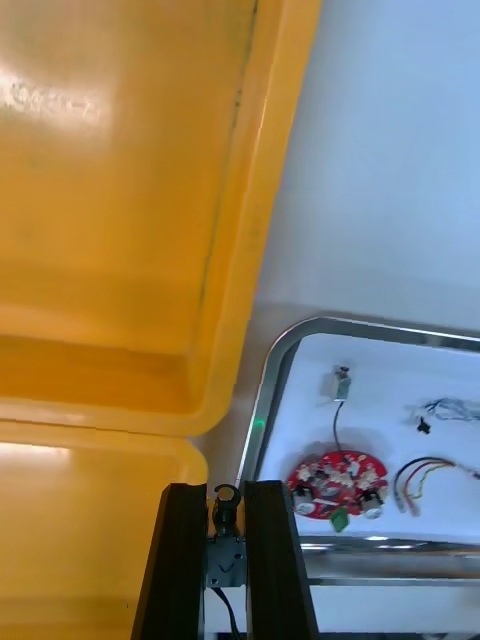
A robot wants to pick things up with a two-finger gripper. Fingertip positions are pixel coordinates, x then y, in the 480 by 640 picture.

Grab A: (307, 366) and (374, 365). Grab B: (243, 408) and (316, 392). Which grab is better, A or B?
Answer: A

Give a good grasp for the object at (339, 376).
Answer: [[318, 381], [357, 380]]

